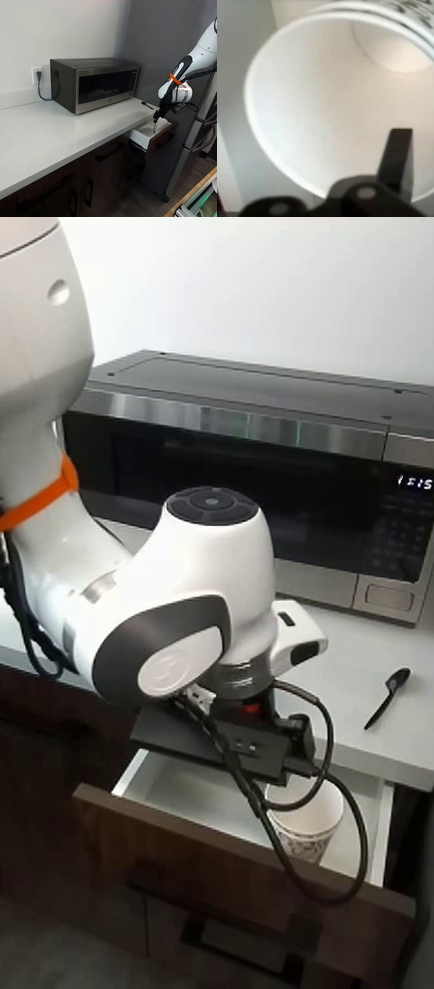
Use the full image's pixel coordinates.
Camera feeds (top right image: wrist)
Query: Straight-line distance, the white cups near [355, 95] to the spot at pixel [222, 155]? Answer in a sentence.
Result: The distance from the white cups near [355, 95] to the spot at pixel [222, 155] is 76 millimetres.
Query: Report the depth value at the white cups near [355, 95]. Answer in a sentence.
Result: The image puts the white cups near [355, 95] at a depth of 269 millimetres.
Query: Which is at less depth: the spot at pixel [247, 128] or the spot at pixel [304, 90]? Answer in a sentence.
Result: Depth-wise, of the spot at pixel [247, 128] and the spot at pixel [304, 90], the nearer is the spot at pixel [304, 90].
